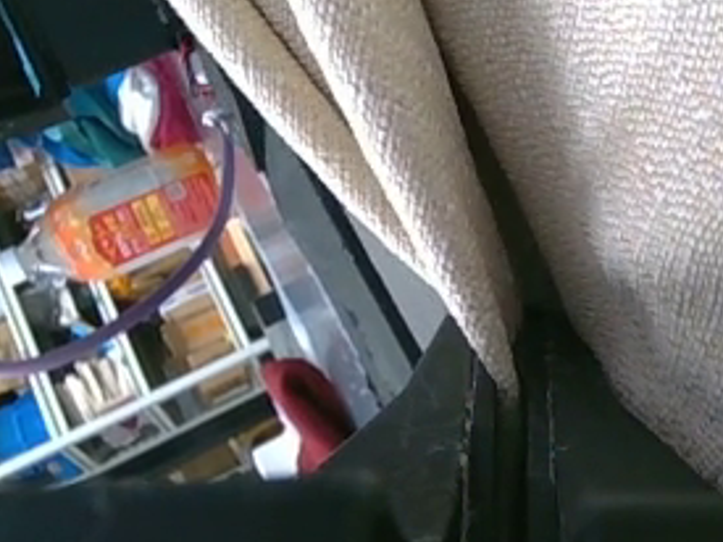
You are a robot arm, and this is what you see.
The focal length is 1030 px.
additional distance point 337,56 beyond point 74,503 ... 3.1 inches
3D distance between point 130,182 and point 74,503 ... 37.0 inches
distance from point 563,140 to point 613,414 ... 1.2 inches
